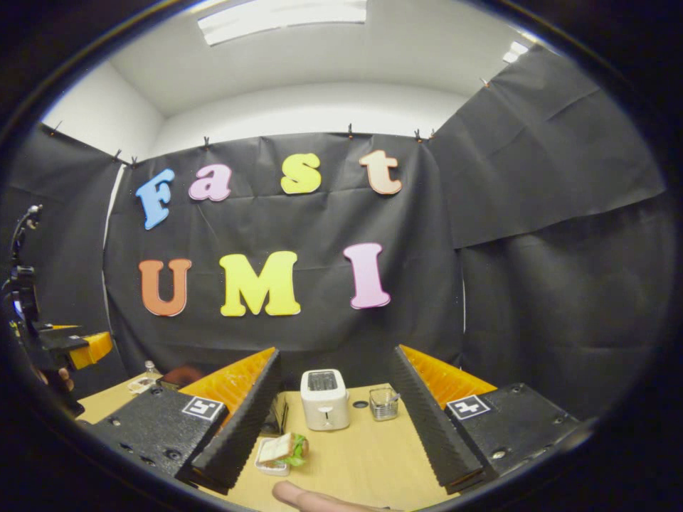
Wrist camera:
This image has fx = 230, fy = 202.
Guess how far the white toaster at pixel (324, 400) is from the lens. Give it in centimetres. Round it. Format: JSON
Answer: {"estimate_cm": 48}
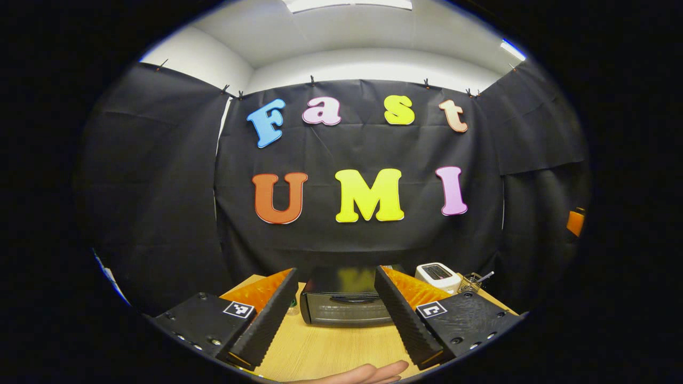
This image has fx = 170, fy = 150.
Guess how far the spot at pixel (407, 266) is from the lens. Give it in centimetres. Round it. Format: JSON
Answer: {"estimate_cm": 78}
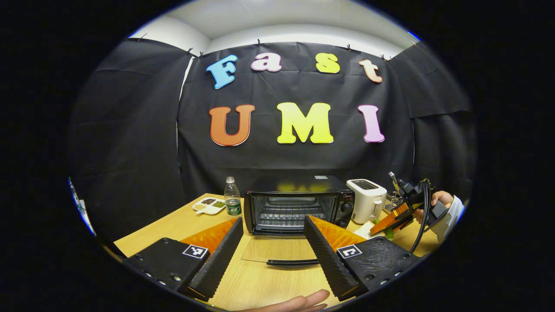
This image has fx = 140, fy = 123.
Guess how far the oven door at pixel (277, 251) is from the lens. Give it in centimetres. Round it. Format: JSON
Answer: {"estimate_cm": 32}
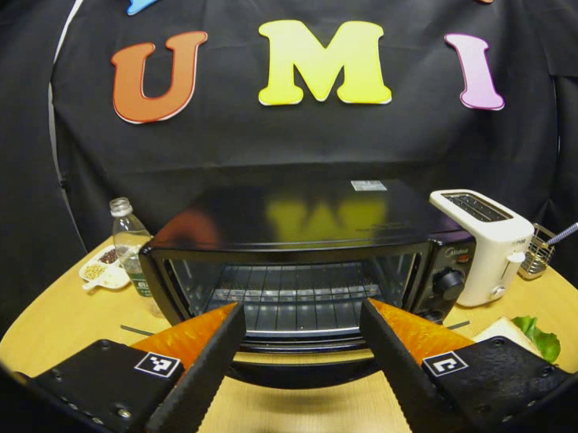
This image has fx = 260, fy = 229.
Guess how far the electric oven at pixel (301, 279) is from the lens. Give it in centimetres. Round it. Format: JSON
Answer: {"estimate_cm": 37}
